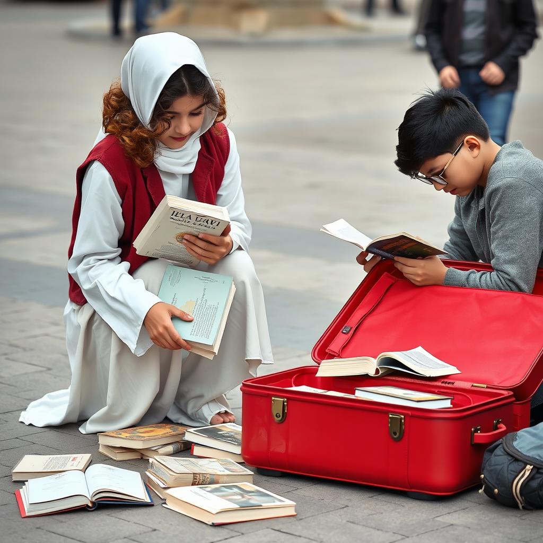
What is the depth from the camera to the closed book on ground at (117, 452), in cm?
714.8
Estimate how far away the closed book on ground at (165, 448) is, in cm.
719.9
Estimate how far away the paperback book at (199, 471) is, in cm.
652.3
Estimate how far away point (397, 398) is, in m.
6.445
